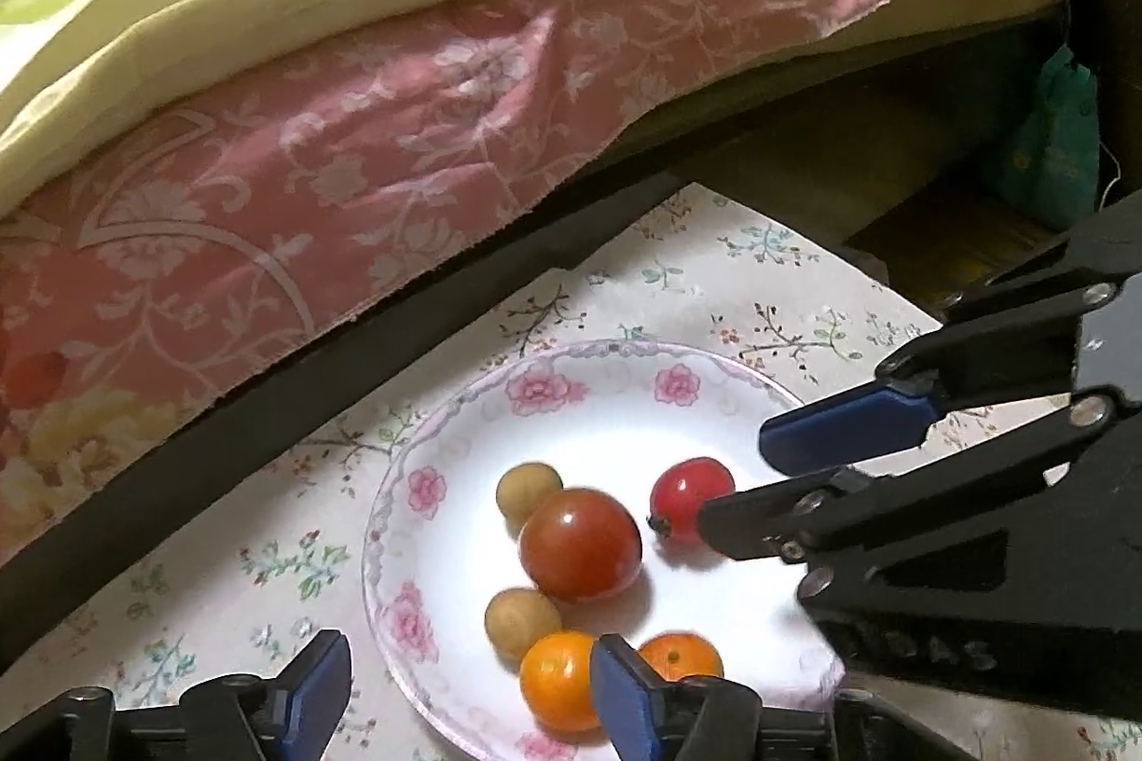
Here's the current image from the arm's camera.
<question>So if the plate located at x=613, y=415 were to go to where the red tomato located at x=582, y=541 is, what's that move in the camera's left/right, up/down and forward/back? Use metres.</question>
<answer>left 0.023 meters / down 0.047 meters / back 0.063 meters</answer>
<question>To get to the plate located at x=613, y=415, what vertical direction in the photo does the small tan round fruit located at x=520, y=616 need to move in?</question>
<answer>up</answer>
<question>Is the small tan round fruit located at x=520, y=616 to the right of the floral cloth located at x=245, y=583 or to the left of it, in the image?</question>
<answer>right</answer>
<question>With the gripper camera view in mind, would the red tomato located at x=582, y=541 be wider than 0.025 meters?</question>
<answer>yes</answer>
